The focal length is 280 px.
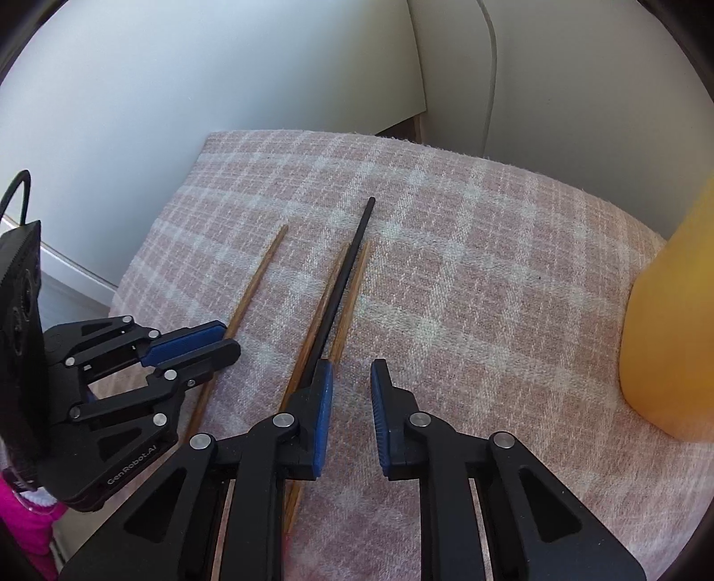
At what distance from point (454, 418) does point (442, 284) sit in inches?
2.68

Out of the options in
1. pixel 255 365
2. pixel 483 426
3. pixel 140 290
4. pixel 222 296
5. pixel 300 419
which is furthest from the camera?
pixel 140 290

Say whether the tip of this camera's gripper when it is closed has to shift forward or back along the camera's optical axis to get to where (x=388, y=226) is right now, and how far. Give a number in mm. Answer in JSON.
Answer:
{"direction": "forward", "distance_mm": 31}

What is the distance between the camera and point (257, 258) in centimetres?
17.8

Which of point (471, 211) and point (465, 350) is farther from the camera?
point (471, 211)

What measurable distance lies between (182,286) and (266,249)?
0.267 ft

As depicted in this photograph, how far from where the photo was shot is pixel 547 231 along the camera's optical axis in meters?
0.13

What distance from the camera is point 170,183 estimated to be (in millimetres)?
279

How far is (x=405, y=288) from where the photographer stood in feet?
0.47

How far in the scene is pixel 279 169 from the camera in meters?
0.21

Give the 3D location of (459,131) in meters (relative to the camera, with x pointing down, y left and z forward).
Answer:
(-0.264, -0.172, 0.355)

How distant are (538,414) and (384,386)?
0.08 metres

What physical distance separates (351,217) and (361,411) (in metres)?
0.12

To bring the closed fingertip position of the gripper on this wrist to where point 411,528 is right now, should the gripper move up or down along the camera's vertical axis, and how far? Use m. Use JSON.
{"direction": "down", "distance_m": 0.075}

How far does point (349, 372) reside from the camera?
134 mm

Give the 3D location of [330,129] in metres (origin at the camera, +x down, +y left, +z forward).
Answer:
(-0.248, 0.031, 0.352)

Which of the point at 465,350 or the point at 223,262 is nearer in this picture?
the point at 465,350

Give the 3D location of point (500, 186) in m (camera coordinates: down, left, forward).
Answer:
(-0.073, -0.098, 0.151)

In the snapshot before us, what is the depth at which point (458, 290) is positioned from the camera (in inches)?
5.31

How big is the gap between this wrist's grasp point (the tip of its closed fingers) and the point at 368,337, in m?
0.02

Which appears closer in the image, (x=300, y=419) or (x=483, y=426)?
(x=300, y=419)

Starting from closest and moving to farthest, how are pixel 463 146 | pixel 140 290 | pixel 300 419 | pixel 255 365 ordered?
pixel 300 419, pixel 255 365, pixel 140 290, pixel 463 146

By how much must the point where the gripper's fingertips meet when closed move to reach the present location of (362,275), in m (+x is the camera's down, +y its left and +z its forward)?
(-0.049, -0.005, 0.023)

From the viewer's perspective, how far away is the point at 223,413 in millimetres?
142

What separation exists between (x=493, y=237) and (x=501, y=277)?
26mm

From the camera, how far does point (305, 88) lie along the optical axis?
0.28 m

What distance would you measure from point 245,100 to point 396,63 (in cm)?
22.8
